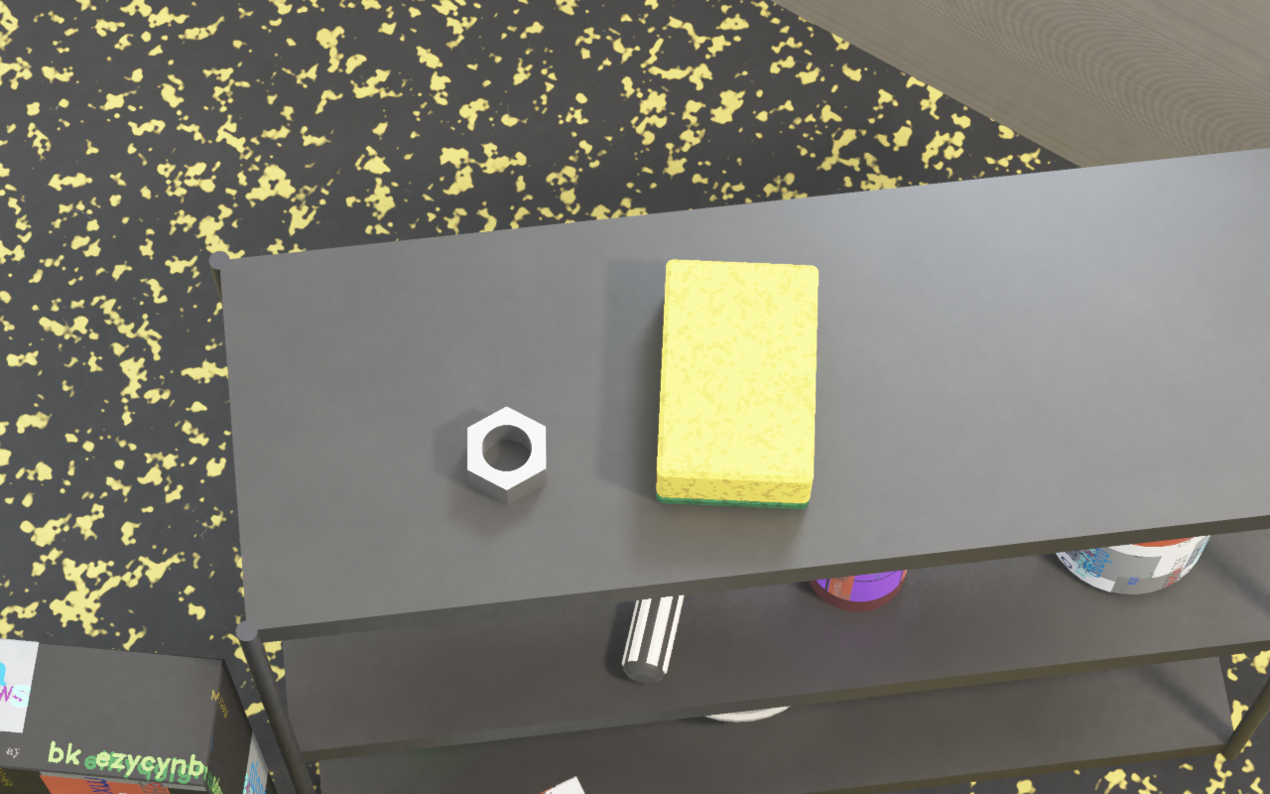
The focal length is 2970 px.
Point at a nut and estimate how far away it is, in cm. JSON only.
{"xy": [498, 432], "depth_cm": 123.1}
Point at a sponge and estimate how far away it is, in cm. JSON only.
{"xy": [737, 384], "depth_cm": 121.5}
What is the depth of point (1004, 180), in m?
1.290
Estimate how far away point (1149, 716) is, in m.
1.563
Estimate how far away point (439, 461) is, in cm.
123.7
